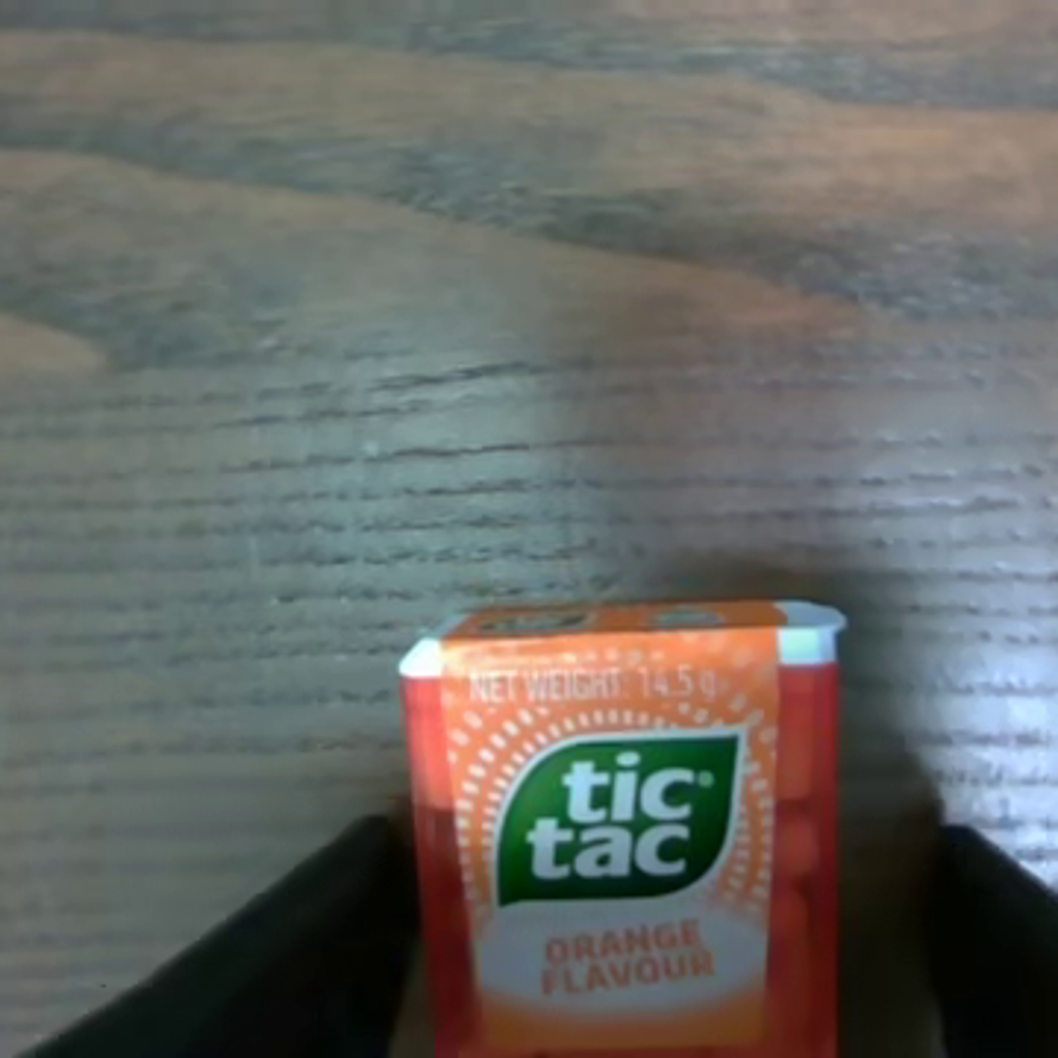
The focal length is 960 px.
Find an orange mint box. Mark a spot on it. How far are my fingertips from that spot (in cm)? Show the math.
Where the fingertips would meet: pixel (651, 884), depth ≈ 9.6 cm
Orange mint box: pixel (621, 724), depth ≈ 7.8 cm
Ahead = object depth - fingertip depth = 7.8 - 9.6 = -1.8 cm
Right of the fingertips ≈ -0.3 cm
Down from the fingertips ≈ -2.0 cm
Distance = sqrt(ahead^2 + right^2 + down^2) = sqrt((-1.8)^2 + (-0.3)^2 + (-2.0)^2) = 2.7 cm
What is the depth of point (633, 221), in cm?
9.1
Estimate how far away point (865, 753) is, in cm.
9.5
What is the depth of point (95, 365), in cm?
9.3
